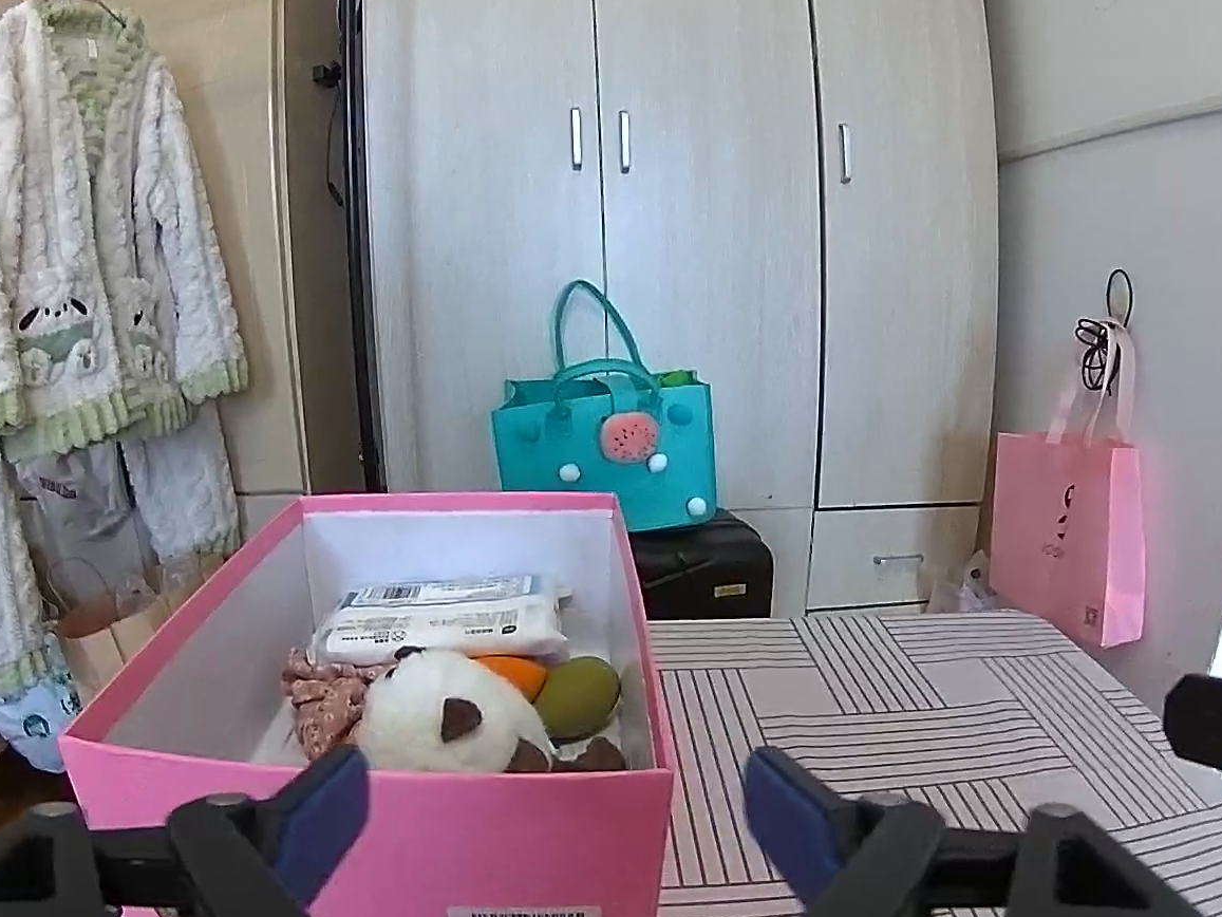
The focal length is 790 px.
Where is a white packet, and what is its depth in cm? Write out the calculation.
Position in the image: (439, 622)
Edge pixels: (321, 622), (559, 617)
Size in pixels = sqrt((559 - 321)^2 + (622 - 617)^2) = 238 px
Actual size: about 13.1 cm
Distance from the camera = focal length * actual size / size in pixels = 790 * 13.1 / 238 = 43.5 cm
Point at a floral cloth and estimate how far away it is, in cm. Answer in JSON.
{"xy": [323, 688], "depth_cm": 38.3}
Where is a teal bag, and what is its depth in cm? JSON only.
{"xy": [608, 453], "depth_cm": 98.8}
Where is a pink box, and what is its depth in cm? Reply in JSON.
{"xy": [429, 844], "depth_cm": 21.6}
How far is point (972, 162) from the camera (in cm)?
102.1
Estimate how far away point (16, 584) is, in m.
0.820
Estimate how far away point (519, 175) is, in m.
1.026
